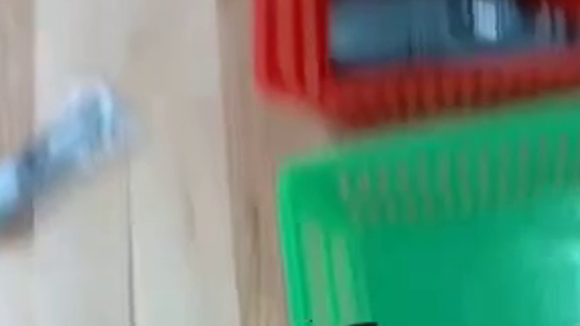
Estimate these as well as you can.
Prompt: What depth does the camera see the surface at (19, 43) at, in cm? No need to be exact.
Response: It's roughly 34cm from the lens.

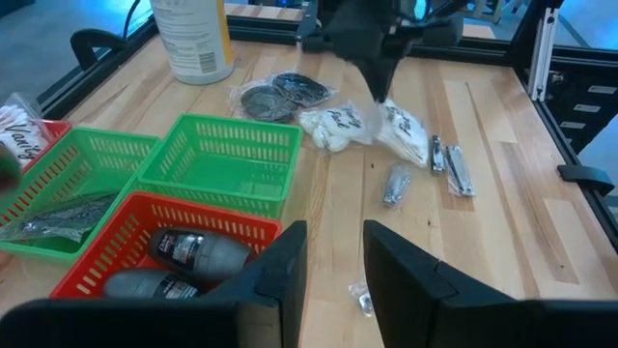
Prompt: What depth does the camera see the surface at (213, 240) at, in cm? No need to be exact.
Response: It's roughly 28cm from the lens.

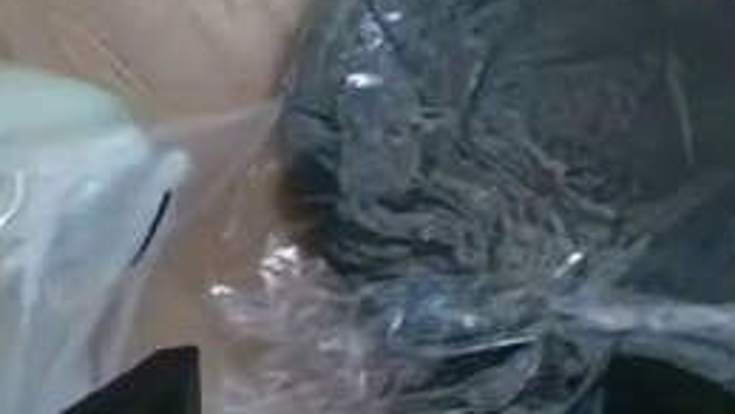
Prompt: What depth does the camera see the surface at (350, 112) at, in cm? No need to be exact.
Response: It's roughly 14cm from the lens.

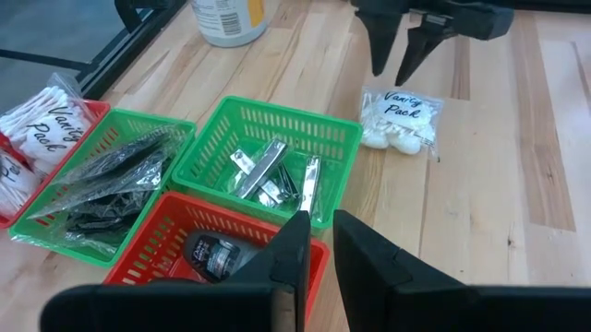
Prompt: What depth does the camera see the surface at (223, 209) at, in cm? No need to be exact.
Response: It's roughly 25cm from the lens.

